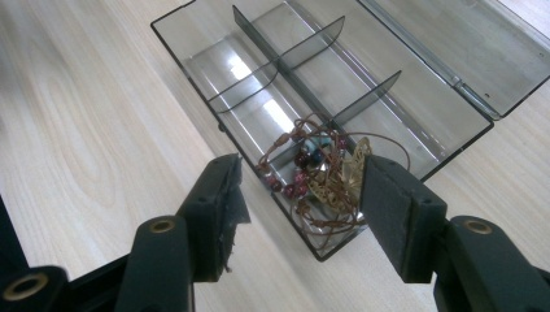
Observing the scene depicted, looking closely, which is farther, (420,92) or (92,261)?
(420,92)

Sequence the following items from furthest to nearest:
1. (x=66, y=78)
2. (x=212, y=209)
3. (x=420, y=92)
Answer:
(x=66, y=78) > (x=420, y=92) > (x=212, y=209)

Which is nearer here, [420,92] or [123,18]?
[420,92]

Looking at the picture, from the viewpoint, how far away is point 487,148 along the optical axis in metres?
0.20

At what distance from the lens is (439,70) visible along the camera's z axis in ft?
0.55

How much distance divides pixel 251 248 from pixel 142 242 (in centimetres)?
12.7

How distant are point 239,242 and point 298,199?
48 millimetres

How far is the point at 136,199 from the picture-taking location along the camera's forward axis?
19.4 cm

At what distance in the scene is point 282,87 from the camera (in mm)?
214

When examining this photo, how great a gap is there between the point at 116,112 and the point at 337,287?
202mm

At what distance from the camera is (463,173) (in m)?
0.19

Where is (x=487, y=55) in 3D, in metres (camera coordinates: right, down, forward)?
(0.166, -0.079, 0.218)

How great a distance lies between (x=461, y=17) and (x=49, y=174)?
342mm

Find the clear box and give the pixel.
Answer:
[213,72]

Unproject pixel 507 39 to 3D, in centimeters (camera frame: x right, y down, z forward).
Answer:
(18.5, -9.2, 22.1)

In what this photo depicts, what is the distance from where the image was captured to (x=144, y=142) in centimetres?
20.7

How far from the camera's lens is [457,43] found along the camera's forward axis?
22.2 cm

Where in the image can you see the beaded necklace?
(321, 169)

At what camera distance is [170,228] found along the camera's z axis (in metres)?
0.07
